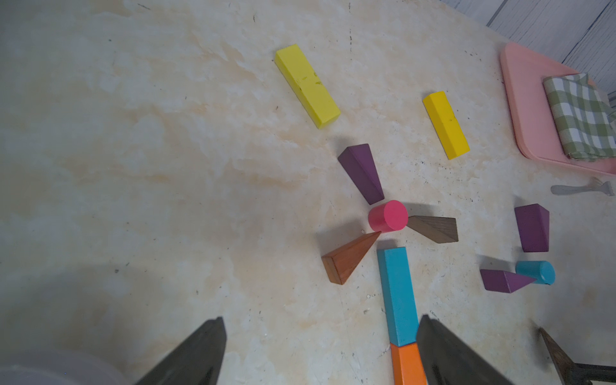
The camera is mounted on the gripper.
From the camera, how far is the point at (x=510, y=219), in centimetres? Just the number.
32.4
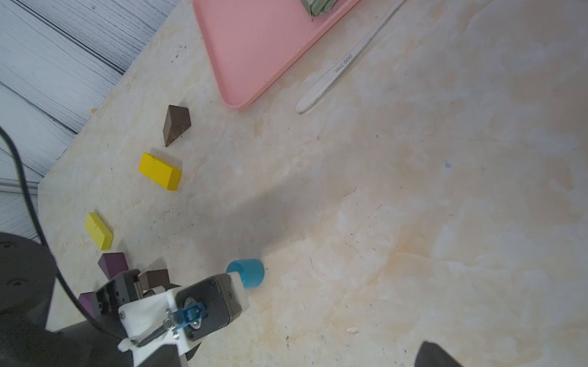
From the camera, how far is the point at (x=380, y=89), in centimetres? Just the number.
22.7
